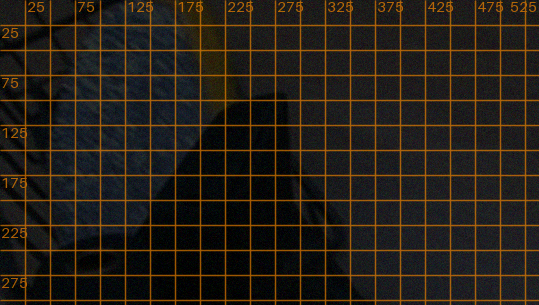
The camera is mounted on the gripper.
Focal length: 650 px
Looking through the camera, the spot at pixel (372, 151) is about 330mm away.
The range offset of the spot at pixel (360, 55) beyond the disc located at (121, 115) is 141mm.
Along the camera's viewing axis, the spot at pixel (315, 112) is 358mm out.
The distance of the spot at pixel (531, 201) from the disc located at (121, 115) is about 180mm.
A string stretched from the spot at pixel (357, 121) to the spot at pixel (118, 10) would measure 144mm.
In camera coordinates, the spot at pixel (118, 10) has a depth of 249mm.
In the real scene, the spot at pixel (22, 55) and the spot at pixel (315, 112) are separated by 210mm, point to point.
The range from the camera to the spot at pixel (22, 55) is 454mm.
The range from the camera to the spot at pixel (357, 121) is 345mm.
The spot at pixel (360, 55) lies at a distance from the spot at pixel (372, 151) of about 73mm.
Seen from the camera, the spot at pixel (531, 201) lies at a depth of 285mm.
